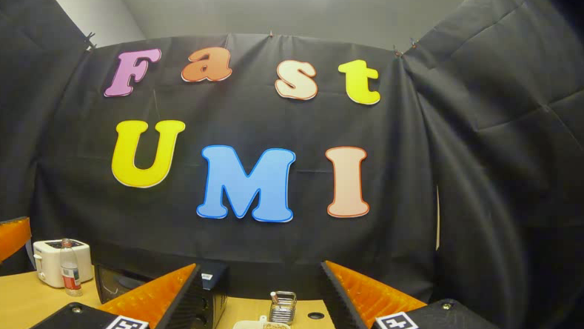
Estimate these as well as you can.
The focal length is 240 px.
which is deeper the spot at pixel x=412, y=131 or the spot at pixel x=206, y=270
the spot at pixel x=412, y=131

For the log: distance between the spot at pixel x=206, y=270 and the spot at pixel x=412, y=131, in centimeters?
roughly 97.8 cm

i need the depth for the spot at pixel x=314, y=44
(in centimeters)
roughly 106.5 cm

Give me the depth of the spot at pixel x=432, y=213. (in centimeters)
roughly 83.4 cm

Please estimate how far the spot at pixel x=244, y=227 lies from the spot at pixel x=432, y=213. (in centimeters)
roughly 74.6 cm

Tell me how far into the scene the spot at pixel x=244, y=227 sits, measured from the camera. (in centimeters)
roughly 77.0 cm

